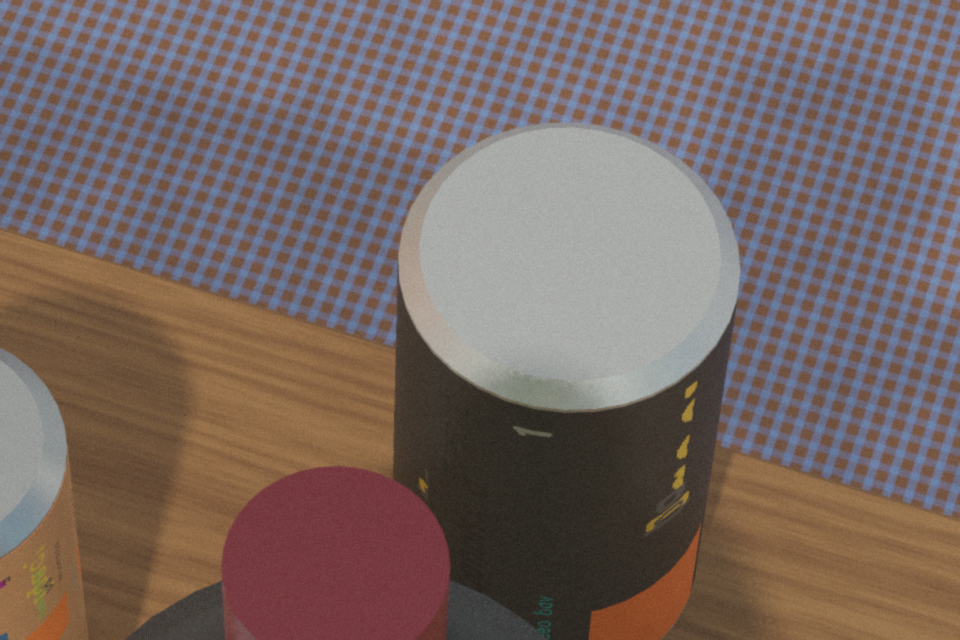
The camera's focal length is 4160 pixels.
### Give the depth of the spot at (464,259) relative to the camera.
797mm, roughly.

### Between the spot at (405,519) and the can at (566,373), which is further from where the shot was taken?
The can at (566,373) is the more distant one.

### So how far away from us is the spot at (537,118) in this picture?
Roughly 2009mm.

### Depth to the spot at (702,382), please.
Around 800mm.

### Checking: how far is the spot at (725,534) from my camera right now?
The depth is 906mm.

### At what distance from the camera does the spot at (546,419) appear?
Maybe 788mm.

